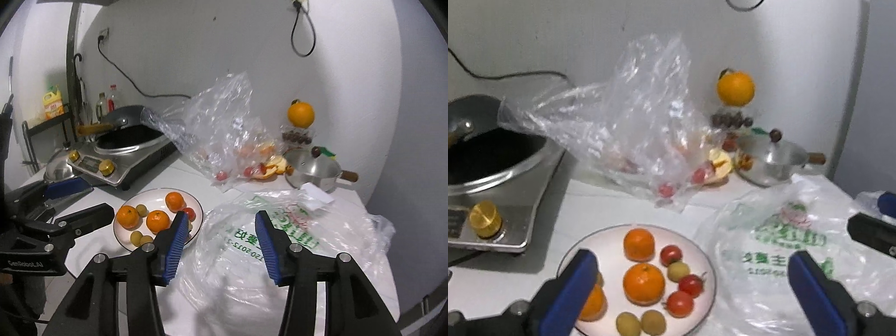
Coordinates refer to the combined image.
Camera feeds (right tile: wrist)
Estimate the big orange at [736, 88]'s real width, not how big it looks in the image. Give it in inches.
3.9 in

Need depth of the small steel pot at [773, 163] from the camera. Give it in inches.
19.8 in

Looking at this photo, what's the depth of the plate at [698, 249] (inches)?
12.5 in

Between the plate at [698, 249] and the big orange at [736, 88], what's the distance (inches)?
17.2 in

